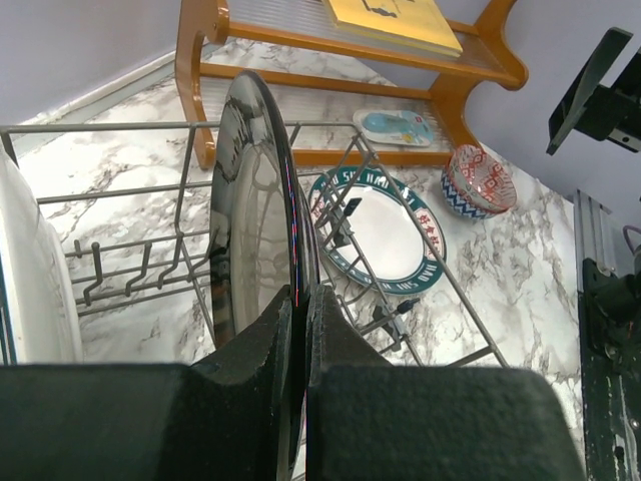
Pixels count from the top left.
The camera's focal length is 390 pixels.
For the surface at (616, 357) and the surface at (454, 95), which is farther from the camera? The more distant is the surface at (454, 95).
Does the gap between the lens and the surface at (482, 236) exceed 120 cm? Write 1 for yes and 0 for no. 0
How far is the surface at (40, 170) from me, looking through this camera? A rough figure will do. I'd estimate 39 cm.
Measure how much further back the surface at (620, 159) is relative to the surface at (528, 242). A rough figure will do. by 10 cm
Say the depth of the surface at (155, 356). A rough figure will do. Roughly 34 cm.
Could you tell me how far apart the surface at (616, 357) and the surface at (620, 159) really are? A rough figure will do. 42 cm
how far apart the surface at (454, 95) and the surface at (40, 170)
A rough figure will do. They're about 65 cm apart.
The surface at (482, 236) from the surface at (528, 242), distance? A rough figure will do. Around 11 cm, point to point.
